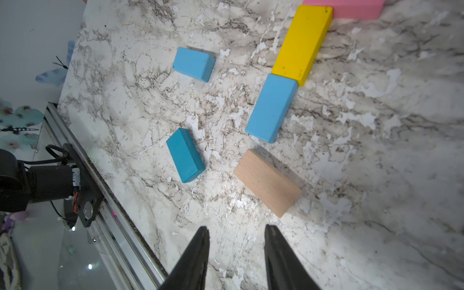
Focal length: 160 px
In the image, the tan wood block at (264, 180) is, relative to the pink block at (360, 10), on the left.
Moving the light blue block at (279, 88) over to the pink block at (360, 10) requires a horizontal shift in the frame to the right.
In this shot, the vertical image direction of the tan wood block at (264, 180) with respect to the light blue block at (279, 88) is down.
